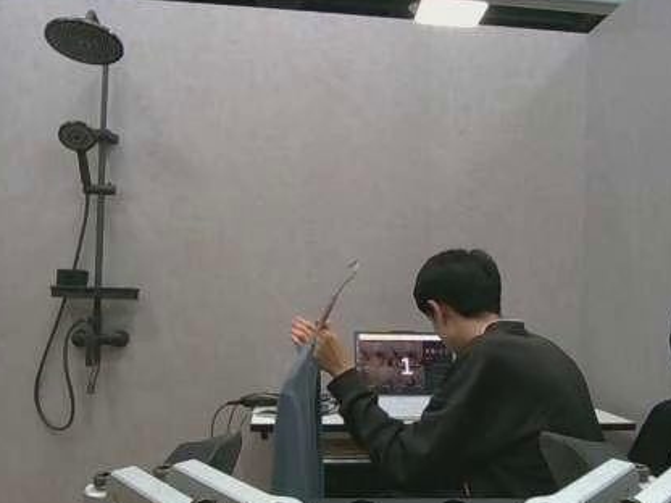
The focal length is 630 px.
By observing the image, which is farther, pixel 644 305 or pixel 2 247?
pixel 2 247

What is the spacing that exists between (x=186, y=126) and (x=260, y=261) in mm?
553

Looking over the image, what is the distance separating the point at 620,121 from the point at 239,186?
1359 millimetres

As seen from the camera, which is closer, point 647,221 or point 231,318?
point 647,221

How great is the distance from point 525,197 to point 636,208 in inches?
17.65

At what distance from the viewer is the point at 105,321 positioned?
2.252 m

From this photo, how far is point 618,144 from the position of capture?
2182 mm

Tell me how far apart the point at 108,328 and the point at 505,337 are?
1519 millimetres

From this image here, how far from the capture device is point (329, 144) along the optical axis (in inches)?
92.74

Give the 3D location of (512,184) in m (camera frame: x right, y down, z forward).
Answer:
(0.673, -0.252, 2.393)

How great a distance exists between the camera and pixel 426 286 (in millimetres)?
1415

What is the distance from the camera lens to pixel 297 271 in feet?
7.590

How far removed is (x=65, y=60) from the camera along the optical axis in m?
2.309

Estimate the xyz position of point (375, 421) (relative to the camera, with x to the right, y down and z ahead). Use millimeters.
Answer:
(81, 346, 1256)

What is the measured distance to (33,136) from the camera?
2.282 meters

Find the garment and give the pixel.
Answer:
(300,429)

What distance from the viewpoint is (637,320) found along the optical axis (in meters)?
1.983
